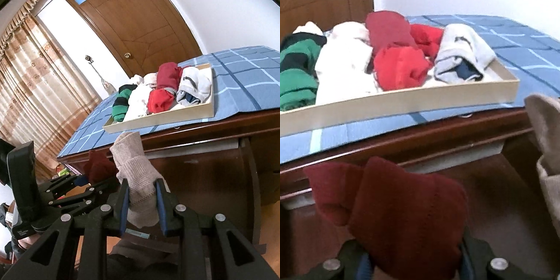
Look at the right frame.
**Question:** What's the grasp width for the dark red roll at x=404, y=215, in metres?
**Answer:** Around 0.042 m, I'd say.

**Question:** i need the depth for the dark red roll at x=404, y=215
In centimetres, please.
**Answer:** 9.1 cm, roughly.

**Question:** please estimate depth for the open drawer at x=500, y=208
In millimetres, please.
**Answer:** Somewhere near 330 mm.

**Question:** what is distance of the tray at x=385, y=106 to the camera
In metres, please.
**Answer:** About 0.225 m from the camera.

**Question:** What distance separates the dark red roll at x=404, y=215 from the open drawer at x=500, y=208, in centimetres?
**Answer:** Around 27.9 cm, point to point.

